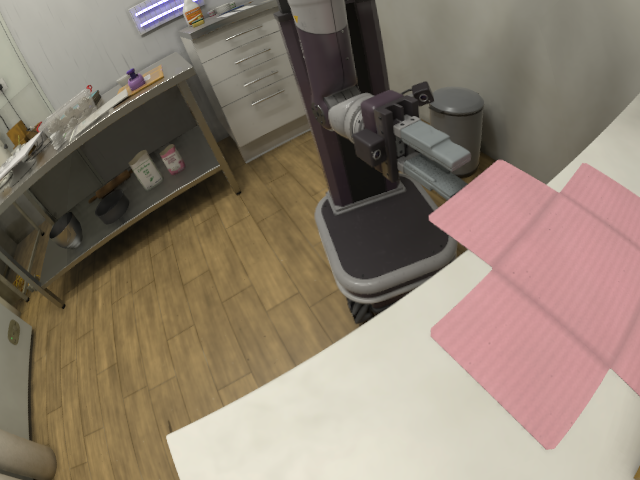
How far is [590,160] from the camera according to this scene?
0.267 m

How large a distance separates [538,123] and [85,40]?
2.439 metres

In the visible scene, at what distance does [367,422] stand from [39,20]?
235.6 cm

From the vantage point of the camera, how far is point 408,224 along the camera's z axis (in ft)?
3.248

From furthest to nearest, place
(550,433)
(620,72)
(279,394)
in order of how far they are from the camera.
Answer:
(620,72), (279,394), (550,433)

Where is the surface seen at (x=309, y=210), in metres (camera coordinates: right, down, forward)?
(-0.049, -0.138, 1.502)

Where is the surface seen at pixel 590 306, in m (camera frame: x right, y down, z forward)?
(0.203, 0.050, 0.179)

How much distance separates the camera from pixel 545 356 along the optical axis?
0.171 m

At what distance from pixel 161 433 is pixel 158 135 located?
1.835 metres

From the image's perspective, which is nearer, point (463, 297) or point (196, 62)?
point (463, 297)

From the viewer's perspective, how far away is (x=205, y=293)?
1326 millimetres

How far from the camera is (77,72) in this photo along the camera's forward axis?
1.400 metres

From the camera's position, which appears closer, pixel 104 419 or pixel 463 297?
pixel 463 297

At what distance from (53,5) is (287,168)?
1.825 meters

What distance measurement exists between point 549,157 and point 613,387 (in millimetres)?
1327

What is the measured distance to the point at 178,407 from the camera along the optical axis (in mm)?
1003

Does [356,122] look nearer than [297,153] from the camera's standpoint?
Yes

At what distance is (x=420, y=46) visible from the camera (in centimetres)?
142.6

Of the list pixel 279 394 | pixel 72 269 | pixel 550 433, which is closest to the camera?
pixel 550 433

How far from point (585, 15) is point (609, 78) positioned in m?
0.224

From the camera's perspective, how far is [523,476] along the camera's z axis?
0.128 meters

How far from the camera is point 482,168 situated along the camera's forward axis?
4.652 feet

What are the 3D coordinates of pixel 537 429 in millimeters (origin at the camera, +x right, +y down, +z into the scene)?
(134, 117, 143)
